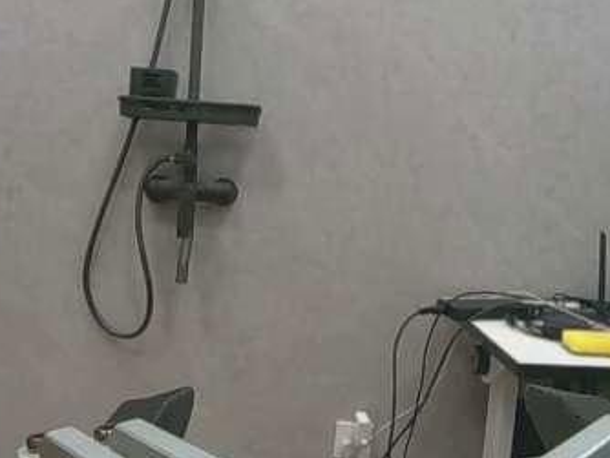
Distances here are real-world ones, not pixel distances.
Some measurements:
straight-line distance pixel (52, 307) to pixel (406, 400) ... 3 ft
depth reading for pixel (106, 128) ... 5 ft
viewer distance to pixel (267, 292) ... 5 ft
range to pixel (588, 95) ... 5 ft
distance from camera to pixel (406, 400) ... 5 ft
